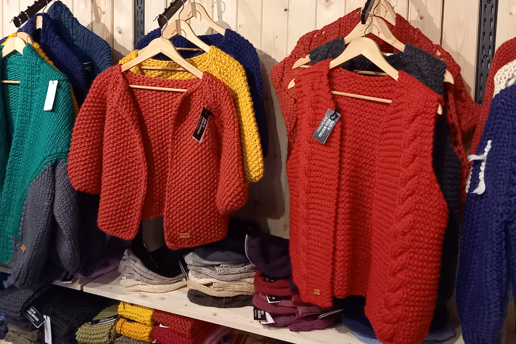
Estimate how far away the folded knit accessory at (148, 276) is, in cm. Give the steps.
Edges: (123, 255), (182, 278)
Physical size: about 22.1 cm
Size in pixels = sqrt((182 - 123)^2 + (278 - 255)^2) = 63 px
Focal length: about 530 px
Depth = focal length * physical size / size in pixels = 530 * 22.1 / 63 = 185.9 cm
